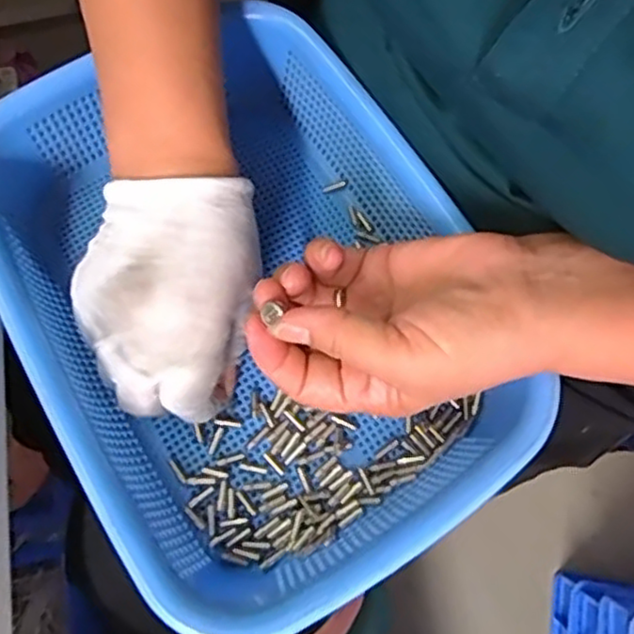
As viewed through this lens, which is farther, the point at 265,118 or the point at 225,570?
the point at 265,118

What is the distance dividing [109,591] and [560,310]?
0.28 metres

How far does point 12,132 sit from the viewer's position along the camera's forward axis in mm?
351

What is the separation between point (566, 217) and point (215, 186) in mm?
158

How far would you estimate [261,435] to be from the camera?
36.7 cm

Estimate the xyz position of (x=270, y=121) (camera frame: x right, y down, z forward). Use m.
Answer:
(-0.029, -0.120, 0.410)

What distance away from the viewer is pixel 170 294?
305 millimetres

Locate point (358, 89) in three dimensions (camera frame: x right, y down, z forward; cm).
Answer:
(2.2, -11.9, 34.9)

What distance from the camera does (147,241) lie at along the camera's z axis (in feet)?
1.03

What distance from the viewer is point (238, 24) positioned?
1.237 feet

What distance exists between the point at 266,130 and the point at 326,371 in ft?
0.56

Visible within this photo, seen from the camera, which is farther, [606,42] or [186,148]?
[186,148]

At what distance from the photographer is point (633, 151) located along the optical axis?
0.20 m

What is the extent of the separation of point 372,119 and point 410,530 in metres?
0.20

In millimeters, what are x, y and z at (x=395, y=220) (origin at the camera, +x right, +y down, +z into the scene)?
(46, -57, 398)

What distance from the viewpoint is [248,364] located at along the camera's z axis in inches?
14.76

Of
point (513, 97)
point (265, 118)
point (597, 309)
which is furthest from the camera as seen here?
point (265, 118)

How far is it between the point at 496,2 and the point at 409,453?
23.6 centimetres

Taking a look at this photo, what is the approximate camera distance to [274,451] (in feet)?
1.20

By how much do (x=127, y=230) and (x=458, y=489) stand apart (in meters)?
0.19

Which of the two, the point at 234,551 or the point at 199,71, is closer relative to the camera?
the point at 199,71

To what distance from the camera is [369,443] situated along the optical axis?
0.37 m

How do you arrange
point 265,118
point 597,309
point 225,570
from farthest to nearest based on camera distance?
point 265,118, point 225,570, point 597,309
